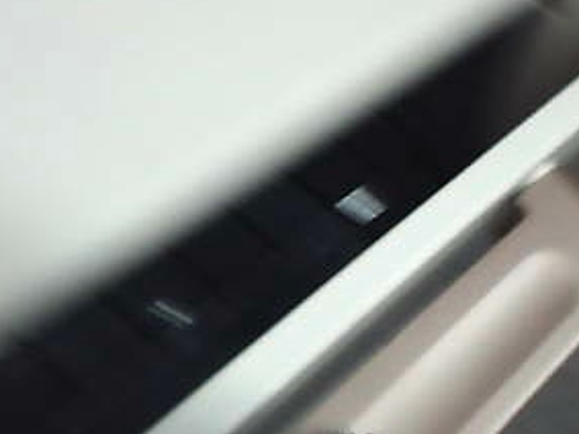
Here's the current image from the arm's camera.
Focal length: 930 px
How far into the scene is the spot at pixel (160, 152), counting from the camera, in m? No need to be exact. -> Roughly 0.16 meters.
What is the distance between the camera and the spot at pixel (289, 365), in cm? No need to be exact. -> Roughly 15 centimeters.
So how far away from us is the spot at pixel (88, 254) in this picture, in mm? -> Roughly 143 millimeters.
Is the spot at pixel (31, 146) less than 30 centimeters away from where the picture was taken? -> Yes.
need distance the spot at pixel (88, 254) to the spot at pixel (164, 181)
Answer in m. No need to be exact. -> Roughly 0.02 meters.
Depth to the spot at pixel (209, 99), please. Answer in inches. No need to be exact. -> Roughly 6 inches.
